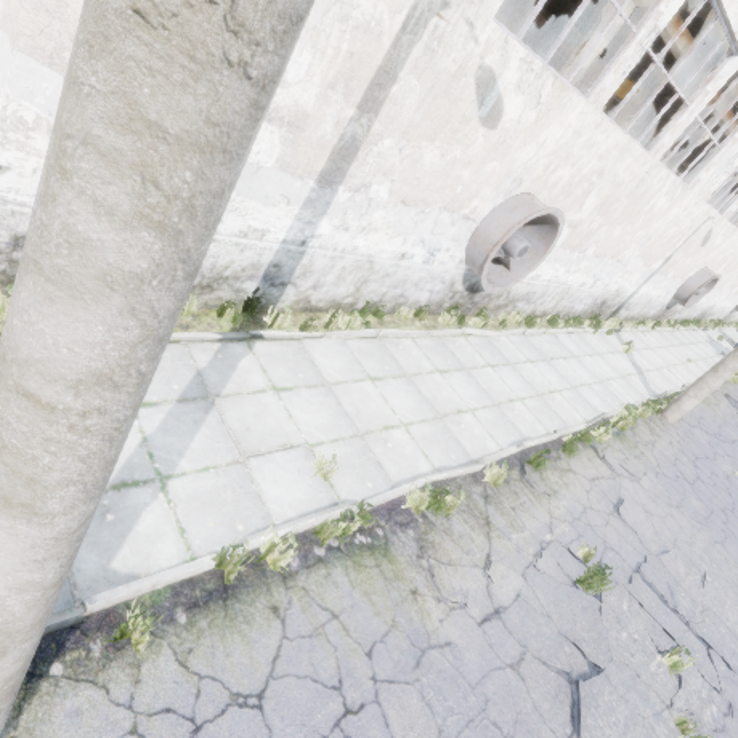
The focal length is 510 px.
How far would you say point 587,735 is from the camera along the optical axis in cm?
598

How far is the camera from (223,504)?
18.8 feet

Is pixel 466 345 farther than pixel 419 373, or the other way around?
pixel 466 345

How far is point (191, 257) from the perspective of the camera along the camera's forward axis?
4.02 feet

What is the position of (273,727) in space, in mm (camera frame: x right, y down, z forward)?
(-788, 2938, 4535)

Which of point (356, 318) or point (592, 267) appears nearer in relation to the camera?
point (356, 318)

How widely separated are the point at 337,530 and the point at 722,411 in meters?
19.6

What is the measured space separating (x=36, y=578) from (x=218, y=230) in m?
5.69

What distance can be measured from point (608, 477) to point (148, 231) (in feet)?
37.7

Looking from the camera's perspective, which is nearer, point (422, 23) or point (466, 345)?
point (422, 23)

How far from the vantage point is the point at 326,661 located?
514 centimetres

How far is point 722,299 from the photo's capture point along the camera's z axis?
32.0 metres

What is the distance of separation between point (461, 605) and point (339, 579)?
5.47 ft

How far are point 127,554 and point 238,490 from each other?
134 cm

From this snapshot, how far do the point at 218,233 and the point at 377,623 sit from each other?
203 inches

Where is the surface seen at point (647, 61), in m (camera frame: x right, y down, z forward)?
(16.30, -18.04, 28.43)

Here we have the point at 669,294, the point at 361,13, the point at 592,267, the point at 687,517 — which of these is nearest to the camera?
the point at 361,13

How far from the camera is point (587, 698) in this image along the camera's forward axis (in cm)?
636

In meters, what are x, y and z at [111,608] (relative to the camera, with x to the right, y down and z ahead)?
(-2.15, 1.97, 4.49)

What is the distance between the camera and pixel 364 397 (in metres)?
8.42

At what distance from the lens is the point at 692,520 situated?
1148 centimetres

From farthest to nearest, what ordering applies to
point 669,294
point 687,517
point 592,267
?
1. point 669,294
2. point 592,267
3. point 687,517

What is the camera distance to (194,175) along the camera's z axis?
1043 mm
